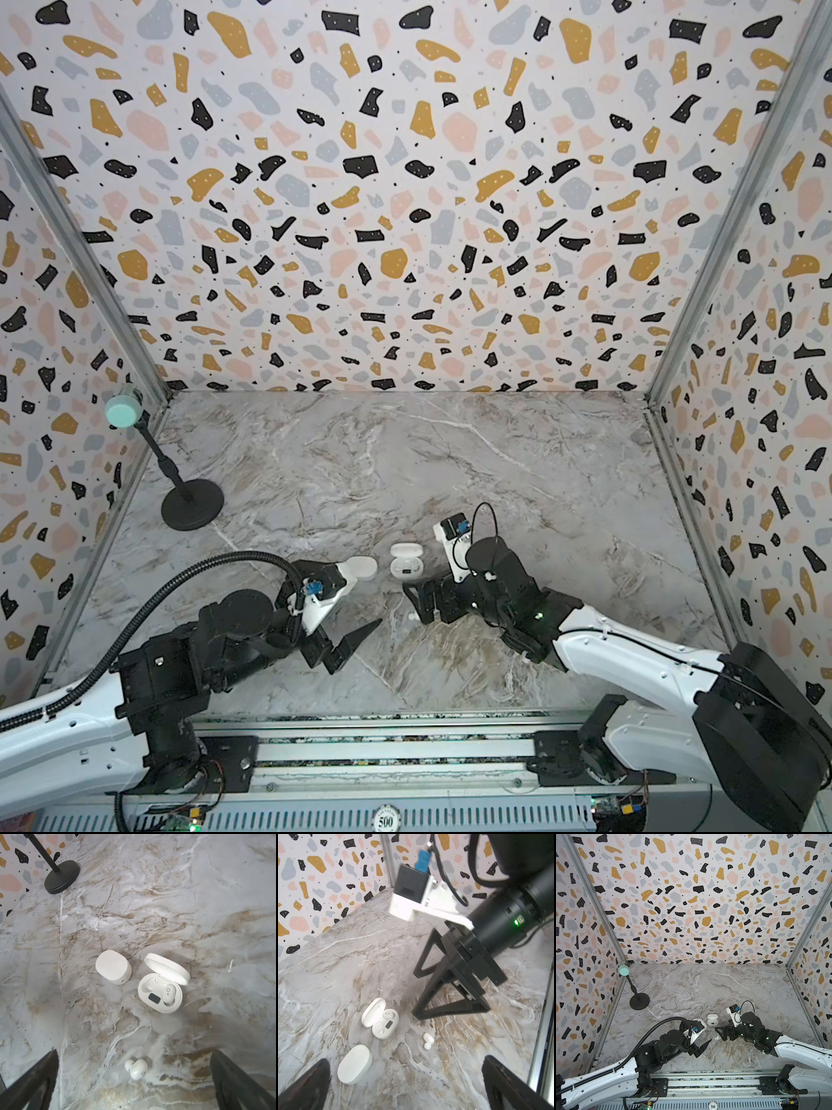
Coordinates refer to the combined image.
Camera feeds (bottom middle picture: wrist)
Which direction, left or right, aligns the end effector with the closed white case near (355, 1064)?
left
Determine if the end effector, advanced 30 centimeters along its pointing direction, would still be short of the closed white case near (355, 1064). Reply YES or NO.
NO
